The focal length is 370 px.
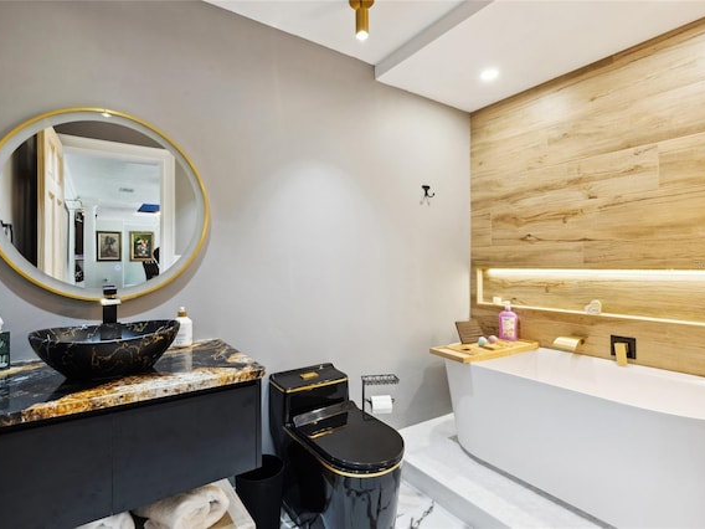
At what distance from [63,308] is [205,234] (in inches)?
26.7

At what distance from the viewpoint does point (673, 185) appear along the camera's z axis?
2195 millimetres

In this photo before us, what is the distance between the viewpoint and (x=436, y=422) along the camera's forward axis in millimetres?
2885

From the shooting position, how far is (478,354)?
246cm

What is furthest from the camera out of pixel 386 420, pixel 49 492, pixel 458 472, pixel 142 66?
pixel 386 420

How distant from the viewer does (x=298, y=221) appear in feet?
7.33

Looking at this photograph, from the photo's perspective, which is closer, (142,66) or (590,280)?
(142,66)

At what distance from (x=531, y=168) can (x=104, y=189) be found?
2.78m

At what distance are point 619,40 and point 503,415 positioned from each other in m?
2.31

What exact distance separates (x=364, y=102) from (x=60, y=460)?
7.94ft

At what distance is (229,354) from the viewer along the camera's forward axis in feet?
5.24

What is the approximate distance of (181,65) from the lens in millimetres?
1851

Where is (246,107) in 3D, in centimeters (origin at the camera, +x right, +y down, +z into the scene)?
(-59, -87, 205)

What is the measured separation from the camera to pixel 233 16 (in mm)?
2010

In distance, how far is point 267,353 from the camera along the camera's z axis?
2.11 metres

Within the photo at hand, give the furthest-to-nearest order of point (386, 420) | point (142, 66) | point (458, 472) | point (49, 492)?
point (386, 420), point (458, 472), point (142, 66), point (49, 492)

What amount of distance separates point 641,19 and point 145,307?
2.96 m

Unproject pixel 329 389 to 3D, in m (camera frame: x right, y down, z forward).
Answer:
(-0.13, 0.68, 2.04)

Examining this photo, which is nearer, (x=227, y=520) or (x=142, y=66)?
(x=227, y=520)

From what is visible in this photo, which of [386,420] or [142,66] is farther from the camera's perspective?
[386,420]

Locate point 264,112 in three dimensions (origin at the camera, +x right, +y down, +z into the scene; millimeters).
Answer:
(-502, -870, 2113)

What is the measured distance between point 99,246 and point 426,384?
234 centimetres

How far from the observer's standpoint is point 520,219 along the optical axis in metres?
2.92
